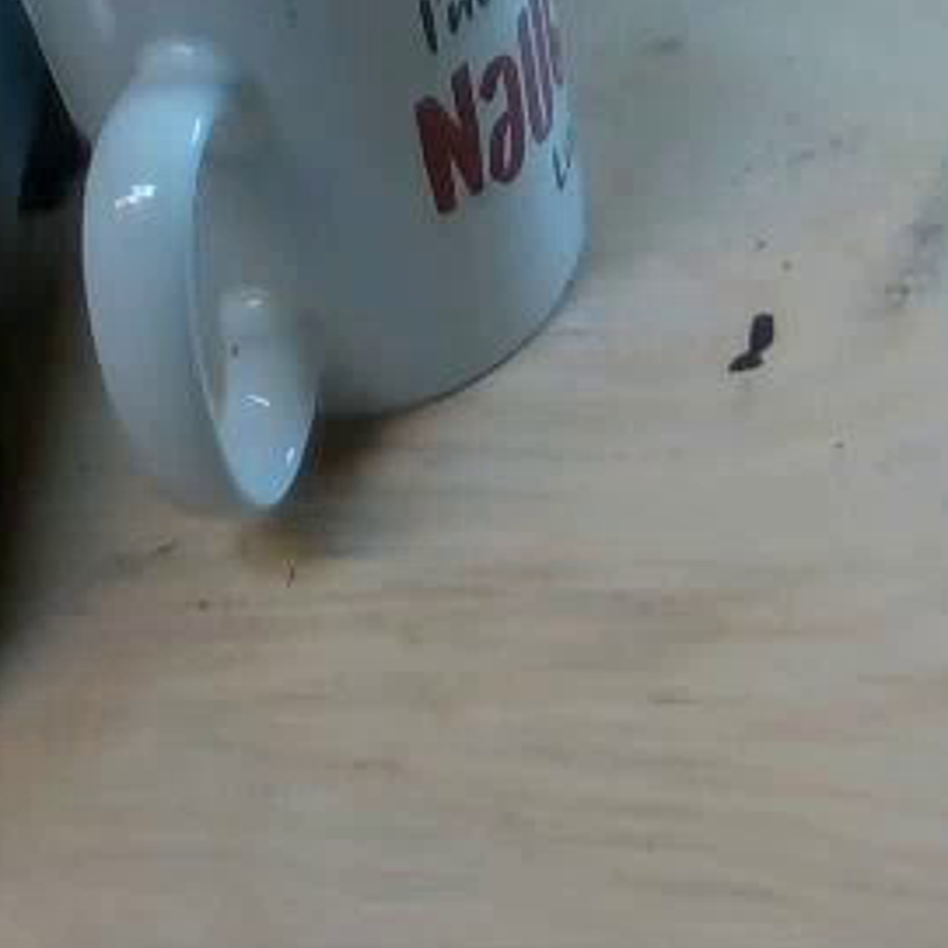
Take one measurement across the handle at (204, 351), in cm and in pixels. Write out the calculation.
Real span ≈ 6.5 cm
Endpoints: (130, 85), (249, 513)
Span in pixels = √((249 − 130)² + (513 − 85)²) = 444 px
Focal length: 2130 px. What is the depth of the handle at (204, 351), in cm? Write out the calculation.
Distance = focal length × real span / span in pixels = 2130 × 6.5 / 444 = 31.2 cm
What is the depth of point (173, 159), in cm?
29.3
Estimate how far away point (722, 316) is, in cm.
36.0
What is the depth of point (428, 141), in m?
0.319
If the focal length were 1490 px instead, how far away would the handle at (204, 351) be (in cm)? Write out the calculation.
Distance = focal length × real span / span in pixels = 1490 × 6.5 / 444 = 21.8 cm
